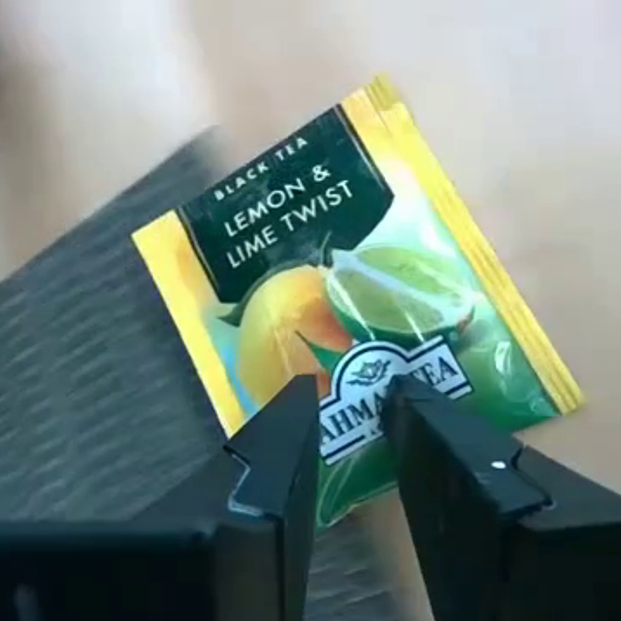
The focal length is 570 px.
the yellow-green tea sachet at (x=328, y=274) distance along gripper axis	1.2 cm
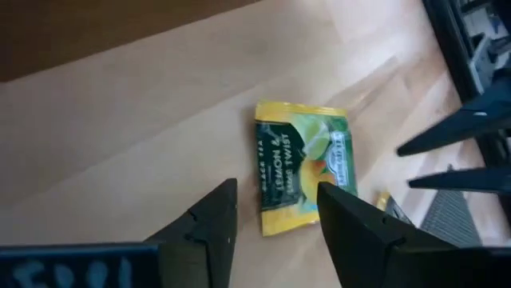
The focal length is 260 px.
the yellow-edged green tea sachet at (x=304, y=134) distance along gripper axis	4.2 cm
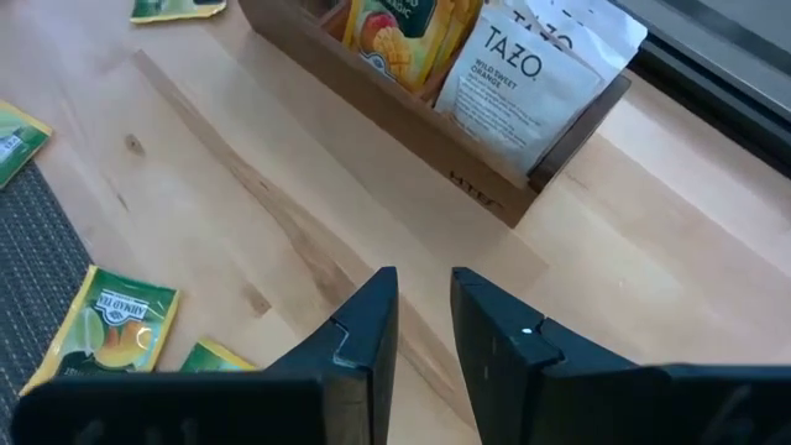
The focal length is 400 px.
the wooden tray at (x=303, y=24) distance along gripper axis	16.9 cm
